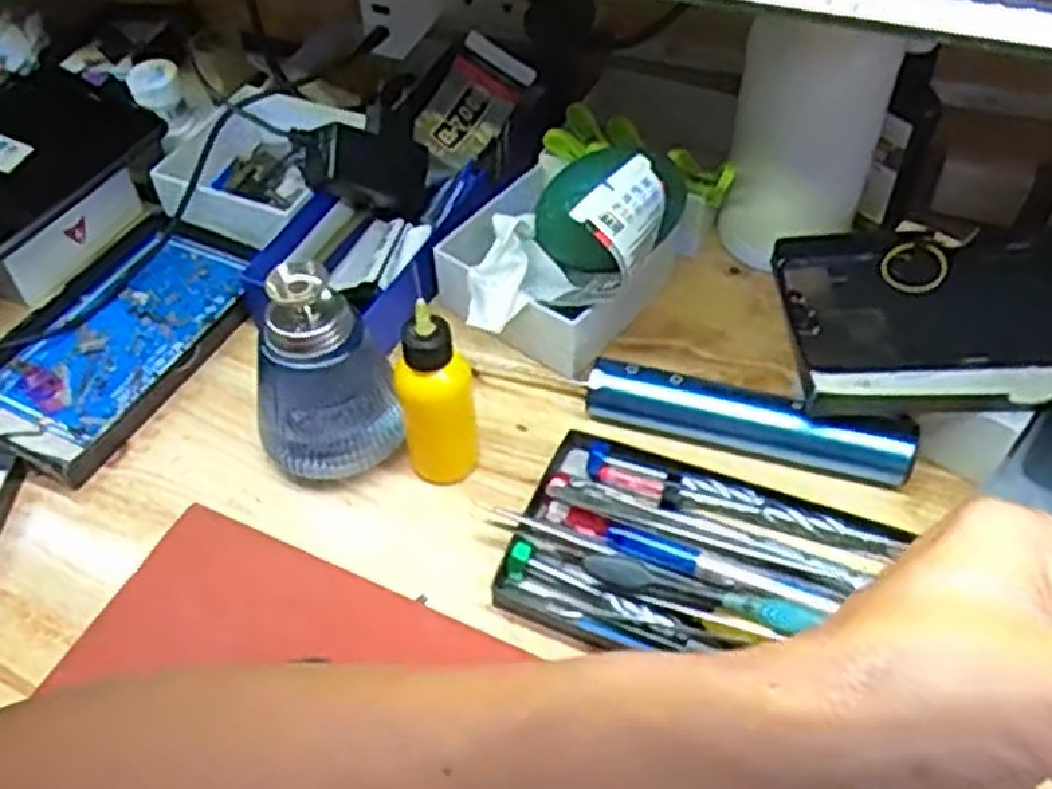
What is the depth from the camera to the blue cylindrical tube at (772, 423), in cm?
46.4
